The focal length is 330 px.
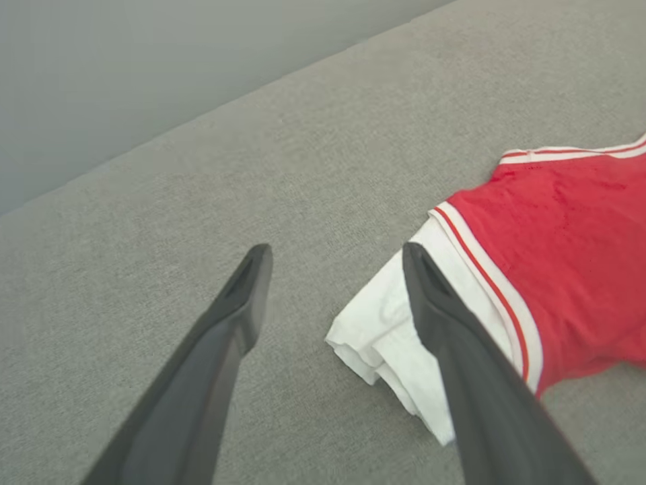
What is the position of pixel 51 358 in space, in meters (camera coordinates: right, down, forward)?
(-0.196, 0.084, 0.232)

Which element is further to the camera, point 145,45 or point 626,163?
point 145,45

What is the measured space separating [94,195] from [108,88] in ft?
0.80

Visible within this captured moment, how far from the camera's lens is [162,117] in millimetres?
518

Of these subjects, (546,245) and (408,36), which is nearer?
(546,245)

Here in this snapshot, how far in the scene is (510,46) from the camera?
0.33 meters

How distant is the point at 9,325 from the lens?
245mm

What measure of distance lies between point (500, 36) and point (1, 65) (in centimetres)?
57.5

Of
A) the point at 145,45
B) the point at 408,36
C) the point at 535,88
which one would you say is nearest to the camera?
the point at 535,88

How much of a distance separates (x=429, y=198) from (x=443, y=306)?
0.647 ft

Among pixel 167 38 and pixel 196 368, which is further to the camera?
pixel 167 38

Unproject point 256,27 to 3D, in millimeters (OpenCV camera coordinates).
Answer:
(-97, -310, 458)

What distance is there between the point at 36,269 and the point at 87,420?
134 millimetres

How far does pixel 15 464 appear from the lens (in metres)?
0.21

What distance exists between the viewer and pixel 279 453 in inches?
8.01

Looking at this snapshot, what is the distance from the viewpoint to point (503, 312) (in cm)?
20.0

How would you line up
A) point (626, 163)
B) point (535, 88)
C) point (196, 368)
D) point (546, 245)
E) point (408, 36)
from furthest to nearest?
1. point (408, 36)
2. point (535, 88)
3. point (626, 163)
4. point (546, 245)
5. point (196, 368)

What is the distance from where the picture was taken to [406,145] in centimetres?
28.3

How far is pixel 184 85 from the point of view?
48.7 centimetres

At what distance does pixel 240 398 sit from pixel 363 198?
0.17m

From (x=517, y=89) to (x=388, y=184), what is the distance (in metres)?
0.17

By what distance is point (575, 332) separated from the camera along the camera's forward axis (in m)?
0.18

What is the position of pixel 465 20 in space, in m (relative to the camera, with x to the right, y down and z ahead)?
(0.163, -0.254, 0.359)
